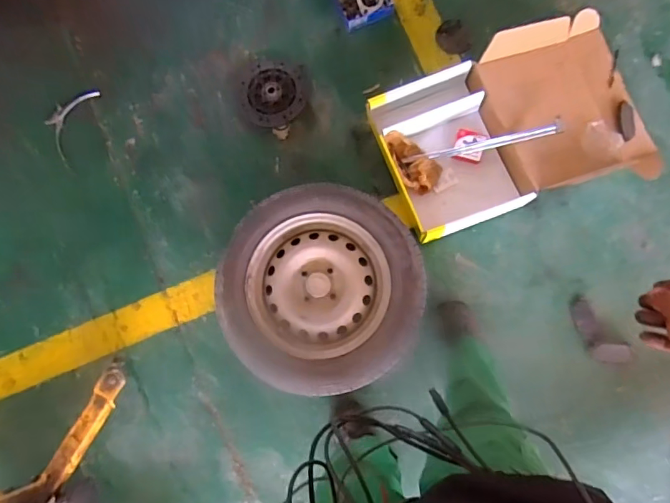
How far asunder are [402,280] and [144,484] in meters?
0.891

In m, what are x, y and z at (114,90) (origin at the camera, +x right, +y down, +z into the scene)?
(-0.709, -0.517, 1.517)

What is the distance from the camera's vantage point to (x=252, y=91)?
147.6cm

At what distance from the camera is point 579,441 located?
1196 mm

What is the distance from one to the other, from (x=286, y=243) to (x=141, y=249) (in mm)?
482

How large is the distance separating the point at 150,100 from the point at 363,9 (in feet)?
2.410

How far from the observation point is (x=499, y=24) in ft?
4.819

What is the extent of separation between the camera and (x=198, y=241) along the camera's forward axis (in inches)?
55.79

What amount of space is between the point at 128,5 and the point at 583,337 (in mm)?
1712

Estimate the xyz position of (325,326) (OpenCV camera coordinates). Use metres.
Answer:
(-0.024, 0.194, 1.227)

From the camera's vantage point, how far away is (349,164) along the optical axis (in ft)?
4.825

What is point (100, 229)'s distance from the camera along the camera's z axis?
146.8 cm

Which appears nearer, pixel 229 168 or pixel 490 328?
pixel 490 328

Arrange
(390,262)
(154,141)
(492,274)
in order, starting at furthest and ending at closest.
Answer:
(154,141), (492,274), (390,262)

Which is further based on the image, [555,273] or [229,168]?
[229,168]

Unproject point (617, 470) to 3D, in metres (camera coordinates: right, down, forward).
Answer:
(0.699, 0.540, 1.166)

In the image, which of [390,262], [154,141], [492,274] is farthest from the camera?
[154,141]

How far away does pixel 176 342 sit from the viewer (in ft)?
4.489

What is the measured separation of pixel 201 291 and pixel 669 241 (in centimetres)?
134.1

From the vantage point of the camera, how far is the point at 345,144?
1.468 meters

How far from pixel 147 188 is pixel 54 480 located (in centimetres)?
83.4

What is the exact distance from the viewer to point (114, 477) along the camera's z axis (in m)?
1.293

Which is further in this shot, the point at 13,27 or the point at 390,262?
the point at 13,27
